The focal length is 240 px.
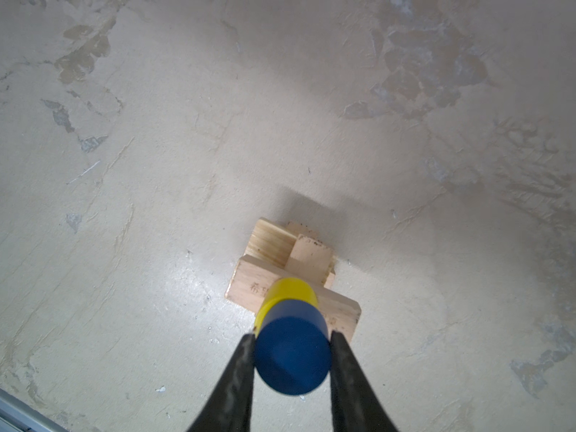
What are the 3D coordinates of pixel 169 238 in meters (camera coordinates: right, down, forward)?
(-0.108, 0.019, 0.223)

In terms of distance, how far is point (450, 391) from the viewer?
202 millimetres

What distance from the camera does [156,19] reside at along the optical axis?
21.8 cm

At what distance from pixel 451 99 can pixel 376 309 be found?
17.3cm

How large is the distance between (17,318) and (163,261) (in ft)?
0.527

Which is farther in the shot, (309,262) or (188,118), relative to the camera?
(188,118)

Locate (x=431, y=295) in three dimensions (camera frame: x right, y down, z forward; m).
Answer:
(0.120, 0.062, 0.201)

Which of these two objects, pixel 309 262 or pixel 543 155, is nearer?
pixel 309 262

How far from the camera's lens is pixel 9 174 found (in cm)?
23.8

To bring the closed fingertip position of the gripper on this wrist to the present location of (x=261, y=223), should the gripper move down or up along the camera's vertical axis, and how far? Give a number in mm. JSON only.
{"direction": "up", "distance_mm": 44}

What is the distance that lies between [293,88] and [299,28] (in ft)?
0.155

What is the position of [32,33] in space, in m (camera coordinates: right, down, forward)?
(-0.240, -0.161, 0.231)

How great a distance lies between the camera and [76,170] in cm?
23.1

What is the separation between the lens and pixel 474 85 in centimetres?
19.2

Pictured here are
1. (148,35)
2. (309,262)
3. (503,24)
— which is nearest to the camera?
(309,262)

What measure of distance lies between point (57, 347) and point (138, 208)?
0.151m

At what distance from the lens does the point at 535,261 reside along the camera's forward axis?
7.56 inches

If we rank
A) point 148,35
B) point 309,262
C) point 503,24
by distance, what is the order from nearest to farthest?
1. point 309,262
2. point 503,24
3. point 148,35

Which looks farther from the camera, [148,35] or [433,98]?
[148,35]

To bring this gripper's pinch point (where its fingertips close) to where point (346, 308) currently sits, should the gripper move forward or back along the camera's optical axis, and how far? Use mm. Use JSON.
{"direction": "forward", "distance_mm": 43}

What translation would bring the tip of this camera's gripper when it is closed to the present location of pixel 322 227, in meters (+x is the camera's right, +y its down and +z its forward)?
(0.029, -0.040, 0.114)

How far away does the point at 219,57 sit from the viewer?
213mm

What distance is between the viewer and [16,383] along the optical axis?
245 mm

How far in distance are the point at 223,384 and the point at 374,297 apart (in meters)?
0.166

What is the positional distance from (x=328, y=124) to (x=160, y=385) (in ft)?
0.881

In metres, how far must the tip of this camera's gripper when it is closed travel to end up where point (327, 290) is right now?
0.058

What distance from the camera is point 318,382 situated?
0.302 ft
